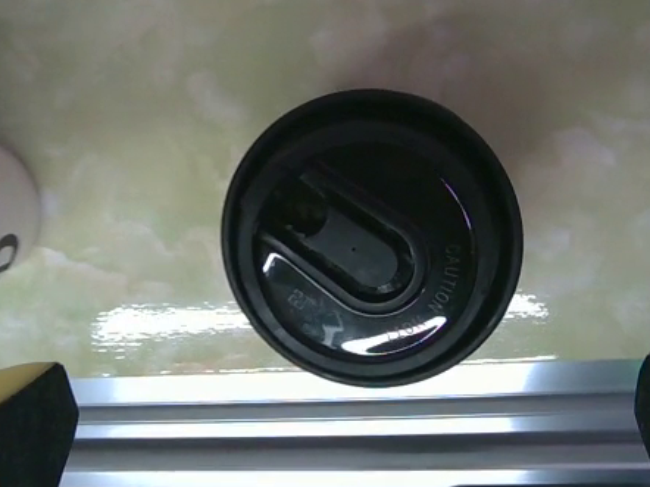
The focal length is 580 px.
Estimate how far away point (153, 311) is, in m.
0.235
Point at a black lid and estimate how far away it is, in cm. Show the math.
Pixel: (374, 225)
Opposite edges: (222, 238), (521, 238)
Span in the image = 521 - 222 = 299 px
Actual span ≈ 8.4 cm
Distance from the camera = focal length * actual span / span in the image = 580 * 8.4 / 299 = 16.3 cm
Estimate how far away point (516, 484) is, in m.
0.217
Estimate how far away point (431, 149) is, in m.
0.155
